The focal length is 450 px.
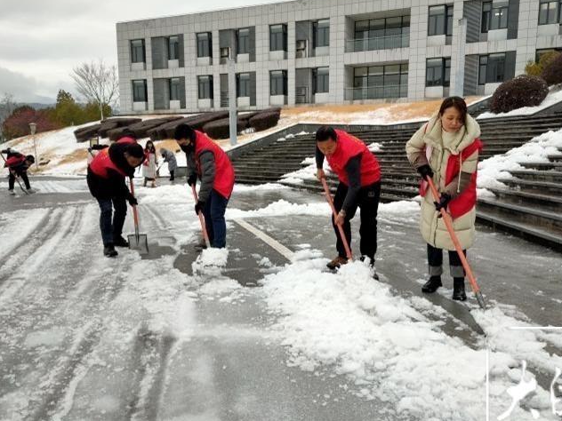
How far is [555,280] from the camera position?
4382 mm

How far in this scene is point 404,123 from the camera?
18.5m

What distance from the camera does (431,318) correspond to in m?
3.44

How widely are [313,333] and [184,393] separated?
1.03 meters

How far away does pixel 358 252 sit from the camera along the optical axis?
5.66m

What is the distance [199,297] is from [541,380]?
2.74 m

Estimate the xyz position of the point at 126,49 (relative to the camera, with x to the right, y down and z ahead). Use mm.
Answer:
(-13929, -14590, 41747)

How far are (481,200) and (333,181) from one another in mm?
5360

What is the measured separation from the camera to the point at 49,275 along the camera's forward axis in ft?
16.2

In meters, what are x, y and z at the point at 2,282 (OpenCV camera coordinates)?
(-2.82, 0.74, 4.66)

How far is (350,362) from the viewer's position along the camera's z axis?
2761 millimetres

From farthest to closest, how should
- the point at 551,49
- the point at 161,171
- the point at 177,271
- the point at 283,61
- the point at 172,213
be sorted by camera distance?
the point at 283,61
the point at 551,49
the point at 161,171
the point at 172,213
the point at 177,271

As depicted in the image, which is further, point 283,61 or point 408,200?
point 283,61

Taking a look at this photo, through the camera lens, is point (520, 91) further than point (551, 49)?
No

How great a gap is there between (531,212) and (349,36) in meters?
31.0

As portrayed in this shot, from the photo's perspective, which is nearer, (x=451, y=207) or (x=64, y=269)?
(x=451, y=207)

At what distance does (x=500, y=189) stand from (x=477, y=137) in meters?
5.56

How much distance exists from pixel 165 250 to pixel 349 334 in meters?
3.53

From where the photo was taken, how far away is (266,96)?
37101mm

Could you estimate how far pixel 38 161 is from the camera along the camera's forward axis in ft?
106

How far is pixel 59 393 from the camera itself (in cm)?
255

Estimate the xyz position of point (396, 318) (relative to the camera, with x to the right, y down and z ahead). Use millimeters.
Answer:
(880, 826, 3389)

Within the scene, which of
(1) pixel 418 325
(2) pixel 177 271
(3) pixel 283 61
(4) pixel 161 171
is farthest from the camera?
(3) pixel 283 61
